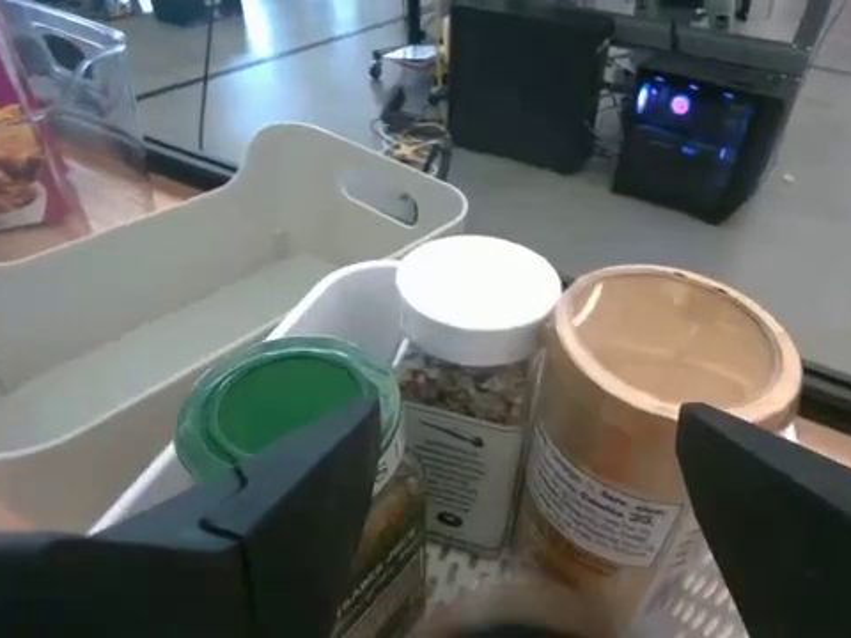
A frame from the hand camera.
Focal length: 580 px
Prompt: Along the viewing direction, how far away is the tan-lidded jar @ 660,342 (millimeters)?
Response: 136 mm

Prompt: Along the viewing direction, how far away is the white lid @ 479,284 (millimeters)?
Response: 155 mm

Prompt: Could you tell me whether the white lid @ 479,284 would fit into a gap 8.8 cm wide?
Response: Yep

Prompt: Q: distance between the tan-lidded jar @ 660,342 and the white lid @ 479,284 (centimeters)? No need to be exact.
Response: 5 cm

